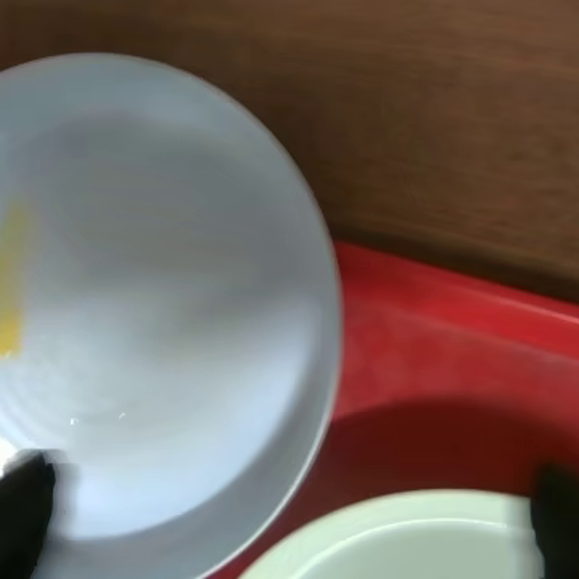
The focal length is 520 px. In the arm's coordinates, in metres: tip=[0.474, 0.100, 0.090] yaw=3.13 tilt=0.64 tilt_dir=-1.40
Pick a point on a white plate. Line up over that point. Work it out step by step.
White plate: at (92, 160)
Spot straight below the gripper: (319, 443)
Offset right in the image ~ -0.088 m
Offset up in the image ~ 0.103 m
Image right, in the arm's axes = (cos(yaw), sin(yaw)) = (cos(3.13), sin(3.13)) = (-1.000, 0.012)
Image up, in the arm's axes = (-sin(yaw), cos(yaw)) = (-0.012, -1.000)
Move = offset right * image right + offset up * image up = -0.088 * (-1.000, 0.012) + 0.103 * (-0.012, -1.000) = (0.087, -0.104) m
Goal = tip + move = (0.474, 0.100) + (0.087, -0.104) = (0.561, -0.004) m
Length of the move = sqrt(0.087**2 + (-0.104)**2) = 0.136 m
Already lined up (within 0.02 m)? 0.136 >= 0.02, so no
